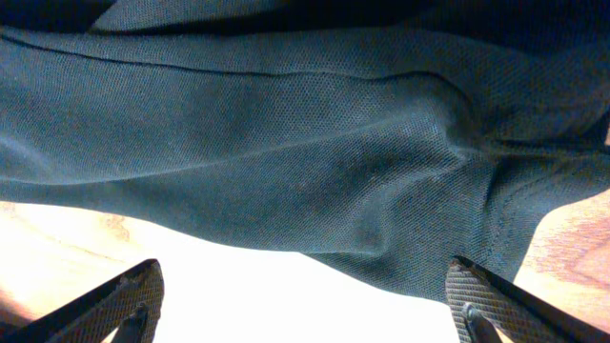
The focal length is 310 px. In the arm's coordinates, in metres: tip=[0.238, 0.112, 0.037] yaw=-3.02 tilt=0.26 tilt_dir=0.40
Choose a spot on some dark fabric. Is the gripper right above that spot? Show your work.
Dark fabric: at (376, 143)
Spot straight below the gripper: (328, 204)
Gap right in the picture ≈ 0.017 m
Gap up in the picture ≈ 0.029 m
Picture right, in the arm's axes = (cos(yaw), sin(yaw)) = (cos(-3.02), sin(-3.02)) = (-0.993, -0.121)
Picture up, in the arm's axes = (-sin(yaw), cos(yaw)) = (0.121, -0.993)
Move = gap right × picture right + gap up × picture up = 0.017 × (-0.993, -0.121) + 0.029 × (0.121, -0.993) = (-0.013, -0.031) m
Goal = tip + move = (0.238, 0.112) + (-0.013, -0.031) = (0.225, 0.081) m
Distance to move = √((-0.013)² + (-0.031)²) = 0.034 m
Lined up (within 0.02 m)? 0.034 ≥ 0.02, so no
